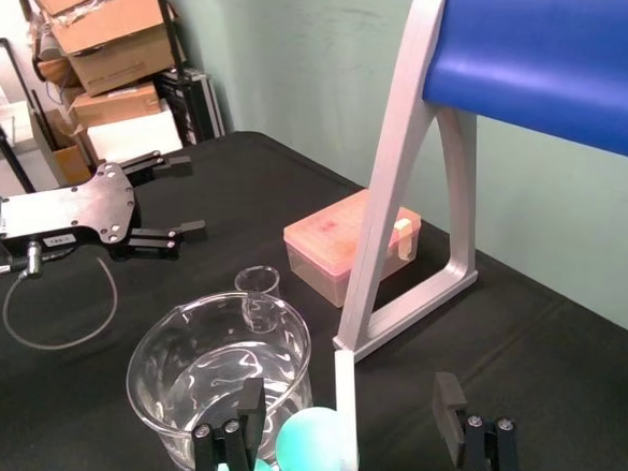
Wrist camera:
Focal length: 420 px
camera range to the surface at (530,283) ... 404 millimeters
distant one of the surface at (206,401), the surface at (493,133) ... the surface at (493,133)
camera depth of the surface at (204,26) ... 1451 millimeters
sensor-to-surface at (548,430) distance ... 287 millimeters
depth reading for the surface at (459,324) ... 371 millimeters
